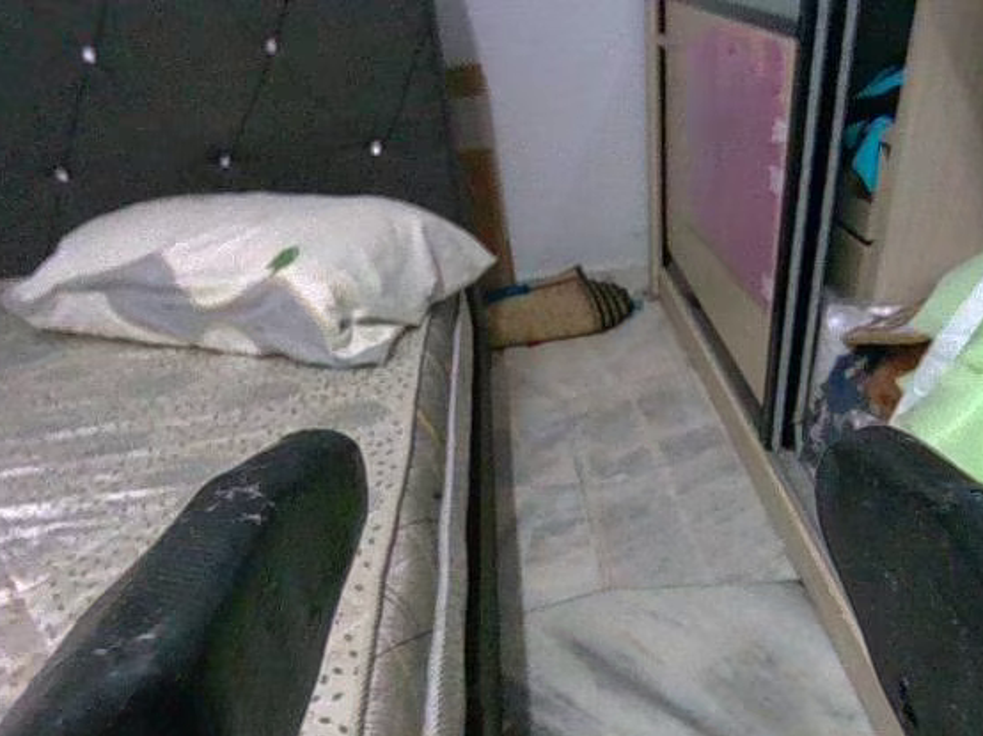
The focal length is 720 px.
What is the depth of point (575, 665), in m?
0.99
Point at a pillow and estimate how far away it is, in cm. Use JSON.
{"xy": [314, 279], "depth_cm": 88.9}
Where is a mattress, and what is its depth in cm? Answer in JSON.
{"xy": [102, 433], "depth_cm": 85.3}
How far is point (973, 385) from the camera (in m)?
0.69
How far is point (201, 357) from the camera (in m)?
0.99
